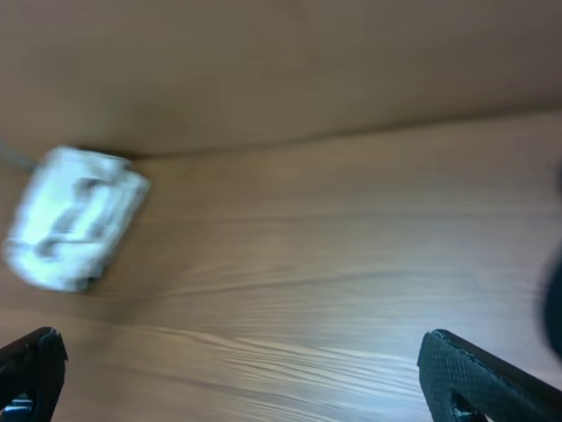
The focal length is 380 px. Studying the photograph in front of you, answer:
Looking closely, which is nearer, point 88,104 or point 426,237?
point 426,237

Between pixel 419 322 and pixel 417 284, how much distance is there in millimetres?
54

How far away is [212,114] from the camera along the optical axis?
2.262 feet

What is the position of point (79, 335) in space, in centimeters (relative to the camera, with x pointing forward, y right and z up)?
(71.1, -39.9, -24.7)

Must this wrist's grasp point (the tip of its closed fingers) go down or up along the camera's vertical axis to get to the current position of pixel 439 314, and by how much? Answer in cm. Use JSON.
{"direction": "down", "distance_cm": 10.5}

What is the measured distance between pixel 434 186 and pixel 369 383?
310 mm

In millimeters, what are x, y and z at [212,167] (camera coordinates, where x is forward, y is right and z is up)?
(796, -146, 93)

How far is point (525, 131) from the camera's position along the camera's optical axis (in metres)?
0.612

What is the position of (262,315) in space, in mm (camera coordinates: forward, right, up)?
(611, -30, -168)

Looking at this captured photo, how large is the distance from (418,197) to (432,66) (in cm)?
19.3

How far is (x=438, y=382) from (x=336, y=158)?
62.8cm

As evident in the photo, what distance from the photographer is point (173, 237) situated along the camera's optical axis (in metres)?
0.743

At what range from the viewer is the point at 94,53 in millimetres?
552

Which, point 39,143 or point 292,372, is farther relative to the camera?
point 39,143

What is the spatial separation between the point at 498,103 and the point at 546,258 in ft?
0.798

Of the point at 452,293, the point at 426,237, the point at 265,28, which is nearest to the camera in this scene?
the point at 265,28

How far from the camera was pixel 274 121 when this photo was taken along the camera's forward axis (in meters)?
0.697

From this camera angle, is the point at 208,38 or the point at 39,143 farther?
the point at 39,143

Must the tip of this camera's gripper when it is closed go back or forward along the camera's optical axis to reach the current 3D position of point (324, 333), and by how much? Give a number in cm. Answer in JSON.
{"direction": "forward", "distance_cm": 47.5}

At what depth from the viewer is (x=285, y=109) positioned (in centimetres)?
66.0

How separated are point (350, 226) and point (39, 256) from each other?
0.638 m

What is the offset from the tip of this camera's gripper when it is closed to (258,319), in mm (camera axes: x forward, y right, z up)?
(517, -28, -140)

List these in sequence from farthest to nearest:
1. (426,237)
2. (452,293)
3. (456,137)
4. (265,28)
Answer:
(456,137), (426,237), (452,293), (265,28)

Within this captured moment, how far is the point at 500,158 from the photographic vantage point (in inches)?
23.81

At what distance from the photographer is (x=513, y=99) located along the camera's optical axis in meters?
0.602

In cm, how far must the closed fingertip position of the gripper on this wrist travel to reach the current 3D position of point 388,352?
49.0

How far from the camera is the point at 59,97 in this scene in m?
0.671
